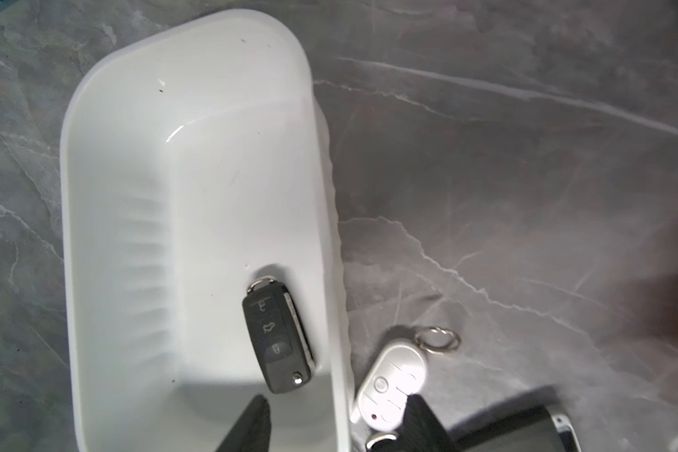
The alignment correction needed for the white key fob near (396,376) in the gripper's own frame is 4 cm to the right and 6 cm down.
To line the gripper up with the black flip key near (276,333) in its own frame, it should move 3 cm to the left and 5 cm down.
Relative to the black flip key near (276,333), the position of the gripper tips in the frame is lower.
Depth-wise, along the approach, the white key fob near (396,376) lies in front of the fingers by 6 cm.
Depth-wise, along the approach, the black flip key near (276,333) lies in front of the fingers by 8 cm.
